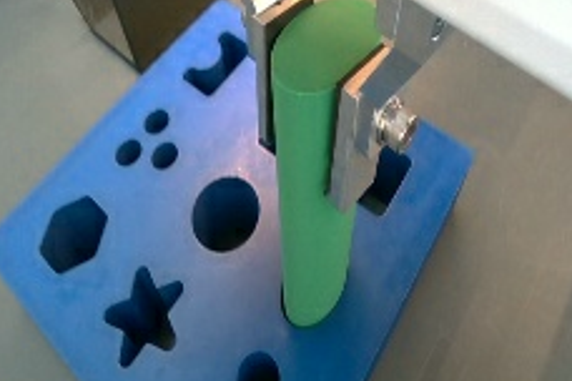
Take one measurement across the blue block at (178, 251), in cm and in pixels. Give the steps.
Real size ≈ 23.2 cm
Edge pixels: (50, 174), (373, 368)
Size in pixels = sqrt((373 - 50)^2 + (368 - 174)^2) = 377 px
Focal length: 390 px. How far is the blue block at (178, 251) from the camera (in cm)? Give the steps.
Distance from the camera = focal length * real size / size in pixels = 390 * 23.2 / 377 = 24.0 cm
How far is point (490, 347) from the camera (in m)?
0.255
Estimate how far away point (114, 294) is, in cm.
23.0
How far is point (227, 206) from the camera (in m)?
0.279
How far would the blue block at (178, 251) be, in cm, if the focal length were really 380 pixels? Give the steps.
Distance from the camera = focal length * real size / size in pixels = 380 * 23.2 / 377 = 23.4 cm
